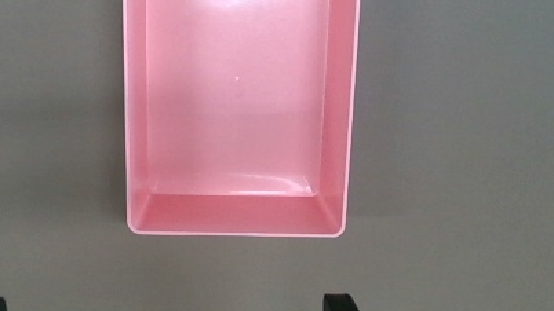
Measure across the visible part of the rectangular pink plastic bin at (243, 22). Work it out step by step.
Real span ≈ 25.2 cm
Opposite edges: (125, 84), (353, 87)
Span in the image = √((353 - 125)² + (87 - 84)²) = 228 px
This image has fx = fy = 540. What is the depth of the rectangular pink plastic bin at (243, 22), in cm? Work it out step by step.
Distance = focal length × real span / span in the image = 540 × 25.2 / 228 = 59.7 cm
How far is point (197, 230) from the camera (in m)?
0.603
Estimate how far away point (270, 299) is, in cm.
71.7
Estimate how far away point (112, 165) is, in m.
0.685
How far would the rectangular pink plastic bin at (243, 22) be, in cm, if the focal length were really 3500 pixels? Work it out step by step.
Distance = focal length × real span / span in the image = 3500 × 25.2 / 228 = 386.8 cm
